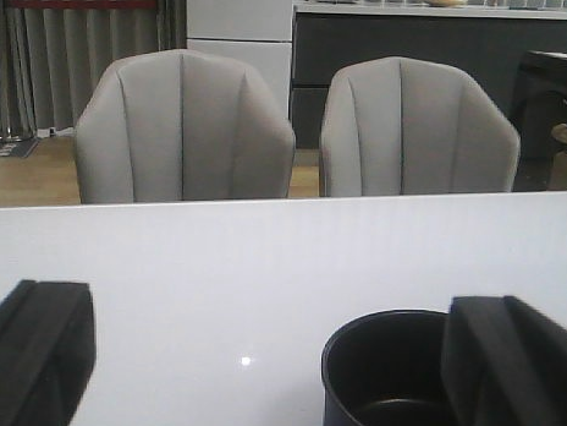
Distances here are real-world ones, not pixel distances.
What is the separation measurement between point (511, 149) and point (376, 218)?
2.110ft

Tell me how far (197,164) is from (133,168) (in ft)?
0.50

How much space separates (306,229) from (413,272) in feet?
0.59

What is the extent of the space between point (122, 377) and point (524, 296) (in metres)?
0.47

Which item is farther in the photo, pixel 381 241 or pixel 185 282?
pixel 381 241

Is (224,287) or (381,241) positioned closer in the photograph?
(224,287)

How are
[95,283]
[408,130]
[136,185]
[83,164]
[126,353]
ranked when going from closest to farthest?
[126,353], [95,283], [83,164], [136,185], [408,130]

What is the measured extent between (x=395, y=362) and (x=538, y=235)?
0.49 m

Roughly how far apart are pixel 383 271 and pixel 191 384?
1.046 ft

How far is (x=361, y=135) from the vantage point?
1.44 m

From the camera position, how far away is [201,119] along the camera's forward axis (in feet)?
4.65

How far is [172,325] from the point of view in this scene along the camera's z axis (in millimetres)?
626

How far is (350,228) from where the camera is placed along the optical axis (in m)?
0.89

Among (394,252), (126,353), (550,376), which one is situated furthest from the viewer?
(394,252)

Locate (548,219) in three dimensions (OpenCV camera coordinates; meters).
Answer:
(0.416, 0.010, 0.957)

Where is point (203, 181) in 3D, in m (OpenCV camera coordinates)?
(-0.194, -0.076, 1.448)

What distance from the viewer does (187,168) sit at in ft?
4.76

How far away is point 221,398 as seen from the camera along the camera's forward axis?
522 millimetres

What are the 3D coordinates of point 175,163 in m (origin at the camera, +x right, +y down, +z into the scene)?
(-0.260, -0.119, 1.433)

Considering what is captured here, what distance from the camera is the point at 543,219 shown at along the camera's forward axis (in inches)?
37.64

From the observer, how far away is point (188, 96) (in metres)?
1.42

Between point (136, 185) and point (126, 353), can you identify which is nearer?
point (126, 353)

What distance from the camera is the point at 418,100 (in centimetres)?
148.8
